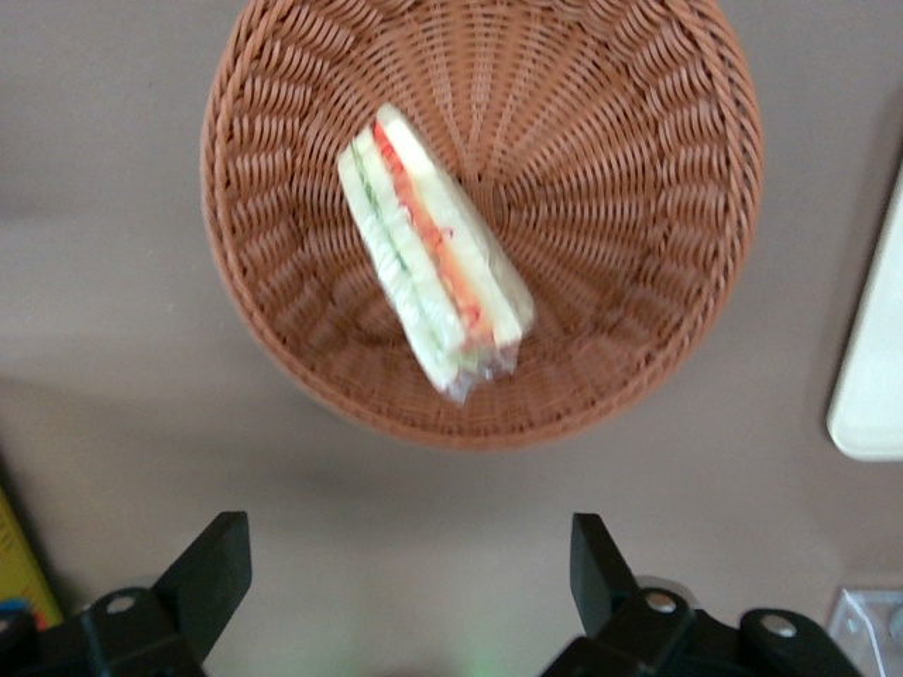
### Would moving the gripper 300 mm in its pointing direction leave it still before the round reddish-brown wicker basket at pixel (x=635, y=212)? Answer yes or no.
no

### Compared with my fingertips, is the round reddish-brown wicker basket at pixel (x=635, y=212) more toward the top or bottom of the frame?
The round reddish-brown wicker basket at pixel (x=635, y=212) is nearer the top of the frame than the fingertips.

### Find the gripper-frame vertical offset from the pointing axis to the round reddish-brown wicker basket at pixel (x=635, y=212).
The gripper's vertical error to the round reddish-brown wicker basket at pixel (x=635, y=212), expressed in its own frame, is 103 mm up.

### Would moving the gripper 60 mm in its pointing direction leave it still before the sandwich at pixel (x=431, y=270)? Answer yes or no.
yes

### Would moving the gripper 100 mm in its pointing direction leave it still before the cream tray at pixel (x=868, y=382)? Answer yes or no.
yes

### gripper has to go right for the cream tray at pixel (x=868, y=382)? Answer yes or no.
yes

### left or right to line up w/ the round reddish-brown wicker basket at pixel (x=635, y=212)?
Aligning the TCP with the round reddish-brown wicker basket at pixel (x=635, y=212) requires a shift to the right.

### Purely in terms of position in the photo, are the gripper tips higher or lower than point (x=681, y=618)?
In the photo, the gripper tips appear higher than point (x=681, y=618).

